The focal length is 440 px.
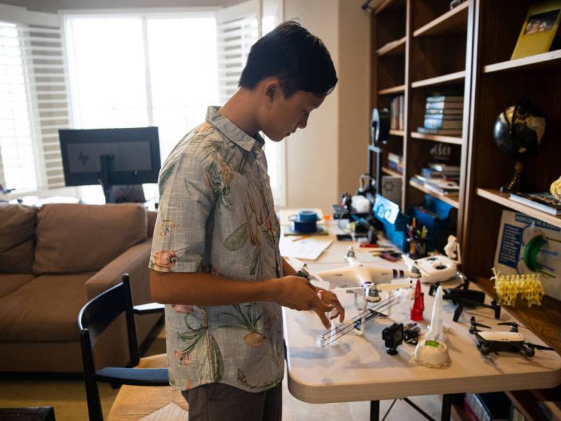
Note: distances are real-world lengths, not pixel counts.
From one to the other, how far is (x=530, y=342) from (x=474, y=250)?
0.59 meters

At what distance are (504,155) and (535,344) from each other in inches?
28.7

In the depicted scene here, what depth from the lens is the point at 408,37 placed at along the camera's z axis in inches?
89.6

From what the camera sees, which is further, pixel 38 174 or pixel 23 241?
pixel 38 174

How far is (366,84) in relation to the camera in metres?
3.28

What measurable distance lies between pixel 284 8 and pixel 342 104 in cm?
93

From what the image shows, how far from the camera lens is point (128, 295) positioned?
65.6 inches

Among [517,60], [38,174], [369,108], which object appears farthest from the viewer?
[38,174]

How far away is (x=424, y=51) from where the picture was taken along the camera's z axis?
230 cm

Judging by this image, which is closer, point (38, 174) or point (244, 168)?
point (244, 168)

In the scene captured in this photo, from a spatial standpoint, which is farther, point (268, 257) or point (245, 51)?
point (245, 51)

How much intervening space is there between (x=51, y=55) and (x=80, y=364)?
310cm

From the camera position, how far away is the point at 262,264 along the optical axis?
99 centimetres

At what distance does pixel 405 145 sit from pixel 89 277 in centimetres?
197

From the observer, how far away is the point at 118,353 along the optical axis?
2275mm

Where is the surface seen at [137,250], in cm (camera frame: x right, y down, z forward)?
(-83, 23, 259)

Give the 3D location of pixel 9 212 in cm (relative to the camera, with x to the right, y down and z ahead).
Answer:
(-165, 2, 274)

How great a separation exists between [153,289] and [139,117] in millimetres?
3640

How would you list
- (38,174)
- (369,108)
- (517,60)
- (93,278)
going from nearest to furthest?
(517,60) < (93,278) < (369,108) < (38,174)

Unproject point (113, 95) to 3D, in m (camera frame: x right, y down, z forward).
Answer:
(-1.56, -1.07, 4.19)

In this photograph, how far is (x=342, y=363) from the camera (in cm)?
109

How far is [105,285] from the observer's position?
7.13 feet

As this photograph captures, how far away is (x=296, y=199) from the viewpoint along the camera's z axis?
3776mm
